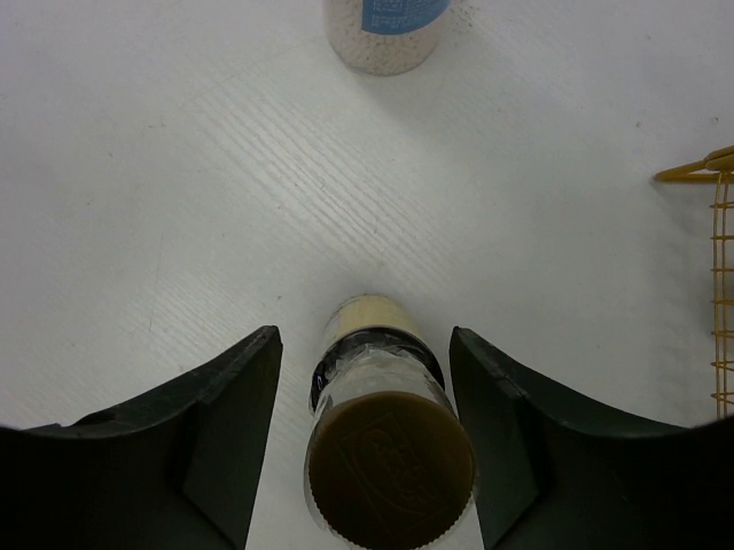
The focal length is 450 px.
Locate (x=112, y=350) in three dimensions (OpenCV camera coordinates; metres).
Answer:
(-0.124, 0.038, 0.223)

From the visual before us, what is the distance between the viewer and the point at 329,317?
224 mm

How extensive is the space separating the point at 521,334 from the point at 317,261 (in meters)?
0.109

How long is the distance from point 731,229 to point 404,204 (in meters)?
0.169

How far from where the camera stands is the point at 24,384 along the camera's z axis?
0.222 m

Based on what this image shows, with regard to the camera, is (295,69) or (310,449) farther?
(295,69)

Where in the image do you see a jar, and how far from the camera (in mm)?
[385,34], 183 mm

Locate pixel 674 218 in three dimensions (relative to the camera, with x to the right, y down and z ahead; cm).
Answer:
(16.0, -2.8, 22.9)

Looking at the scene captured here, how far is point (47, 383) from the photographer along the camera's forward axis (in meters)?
0.222

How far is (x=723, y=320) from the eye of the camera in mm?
228

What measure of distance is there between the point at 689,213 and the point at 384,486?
0.235 m

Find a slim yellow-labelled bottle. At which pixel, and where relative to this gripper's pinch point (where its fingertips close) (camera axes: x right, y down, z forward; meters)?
(389, 441), offset (0.004, 0.007, -0.076)

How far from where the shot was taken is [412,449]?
73mm

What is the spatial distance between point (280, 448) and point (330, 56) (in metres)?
0.197

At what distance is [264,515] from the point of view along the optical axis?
225 mm

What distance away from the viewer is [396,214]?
225 millimetres

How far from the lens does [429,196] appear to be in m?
0.226

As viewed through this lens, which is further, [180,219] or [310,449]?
[180,219]
